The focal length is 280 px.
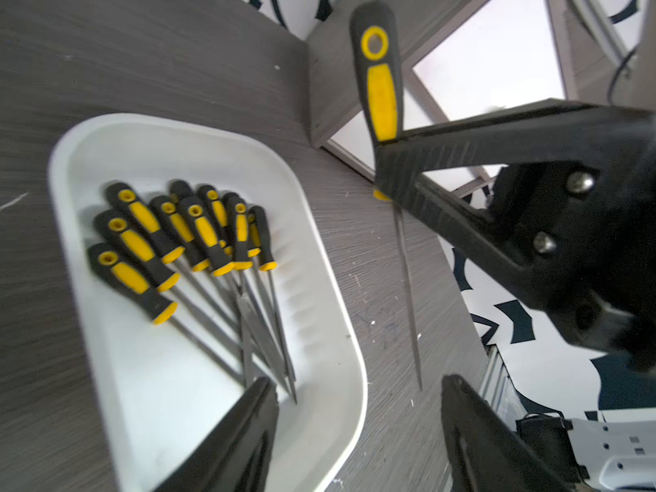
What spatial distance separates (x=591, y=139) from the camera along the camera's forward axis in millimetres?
67

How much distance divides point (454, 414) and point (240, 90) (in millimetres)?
391

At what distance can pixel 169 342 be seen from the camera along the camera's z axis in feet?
0.673

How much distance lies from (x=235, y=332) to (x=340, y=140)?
0.991ft

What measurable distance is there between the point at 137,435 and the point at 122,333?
5.6 cm

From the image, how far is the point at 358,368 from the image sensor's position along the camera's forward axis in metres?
0.237

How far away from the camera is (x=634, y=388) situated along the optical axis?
55.0 cm

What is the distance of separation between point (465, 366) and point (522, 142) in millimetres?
575

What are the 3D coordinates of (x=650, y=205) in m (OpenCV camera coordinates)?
(0.089, -0.010, 0.066)

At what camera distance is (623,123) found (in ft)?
0.206

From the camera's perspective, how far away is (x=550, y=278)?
0.085 metres

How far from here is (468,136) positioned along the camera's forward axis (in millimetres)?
81

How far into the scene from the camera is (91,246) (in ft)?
0.605

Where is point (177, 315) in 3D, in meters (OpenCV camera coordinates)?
(-0.108, 0.047, 0.214)

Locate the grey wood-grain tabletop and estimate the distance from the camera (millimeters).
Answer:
(167, 63), 292 millimeters

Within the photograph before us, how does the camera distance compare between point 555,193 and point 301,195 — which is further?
point 301,195

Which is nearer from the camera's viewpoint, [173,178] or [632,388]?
[173,178]

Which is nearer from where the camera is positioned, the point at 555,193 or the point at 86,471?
the point at 555,193

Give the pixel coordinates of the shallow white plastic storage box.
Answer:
(59, 179)
